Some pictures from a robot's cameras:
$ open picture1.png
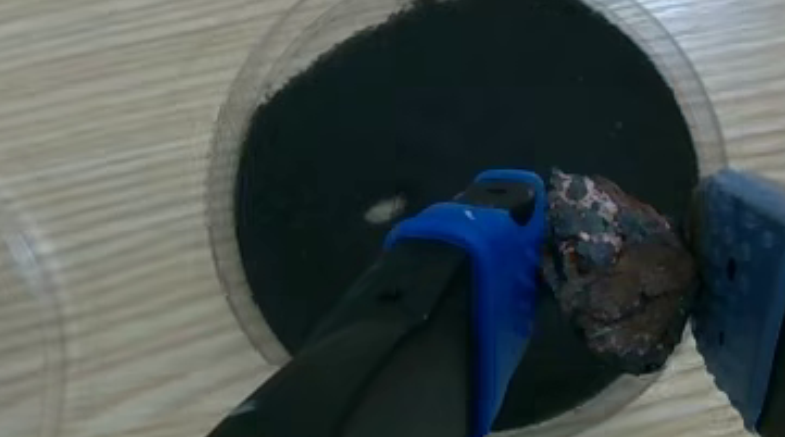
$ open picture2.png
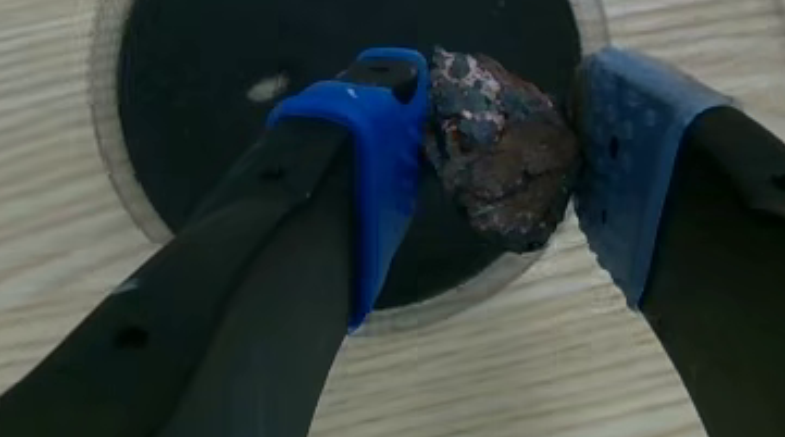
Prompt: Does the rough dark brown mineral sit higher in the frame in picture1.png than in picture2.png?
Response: No

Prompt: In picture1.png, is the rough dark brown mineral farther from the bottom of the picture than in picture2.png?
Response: No

